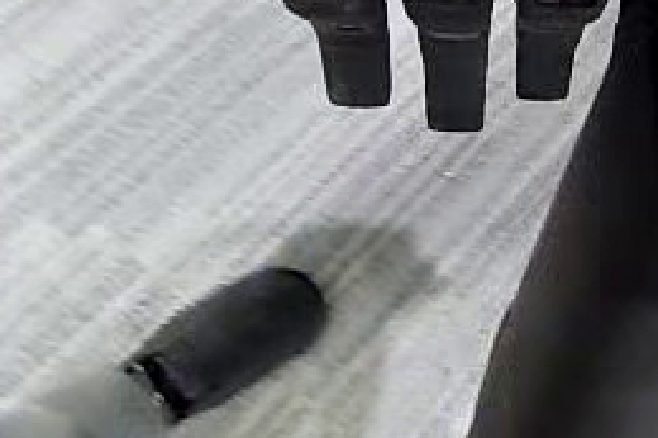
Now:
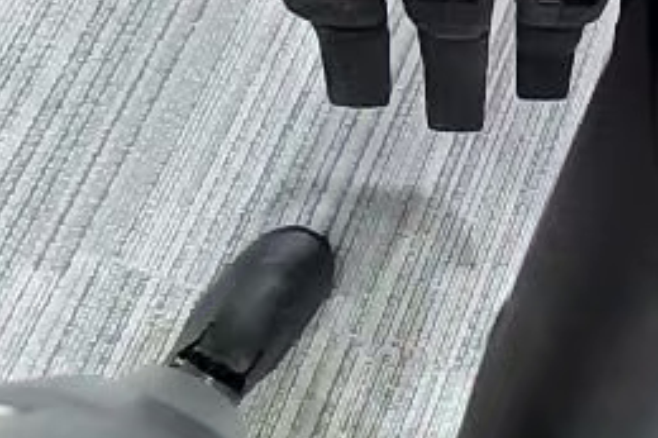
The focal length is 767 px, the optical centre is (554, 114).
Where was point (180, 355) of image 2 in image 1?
[141, 361]
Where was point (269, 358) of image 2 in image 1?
[223, 391]
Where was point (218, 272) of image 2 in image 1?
[213, 290]
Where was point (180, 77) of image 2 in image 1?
[255, 95]
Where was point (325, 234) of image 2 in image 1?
[325, 289]
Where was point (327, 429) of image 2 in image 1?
out of view
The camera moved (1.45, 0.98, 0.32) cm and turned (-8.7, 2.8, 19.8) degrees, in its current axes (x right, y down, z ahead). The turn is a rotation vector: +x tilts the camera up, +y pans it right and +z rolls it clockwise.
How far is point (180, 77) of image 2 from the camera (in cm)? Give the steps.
In image 1: (255, 95)
Lens distortion: small
With the camera's turn undone = (255, 95) rotated by (8.7, -2.8, -19.8) degrees = (201, 90)
Shift in x = 201 - 180 = 21 px
Pixels from centre = 201 - 554 = -353 px
Depth = (focal length · move right - pixels from centre · move ahead) / shift = (767 · 1.45 - (-353) · 0.32) / 21 = (1112.15 - (-112.96)) / 21 = 1225.11 / 21 = 58.3 cm
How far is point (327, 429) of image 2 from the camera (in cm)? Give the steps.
In image 1: out of view, so can't triangulate
Depth by eye ≈ 57.6 cm
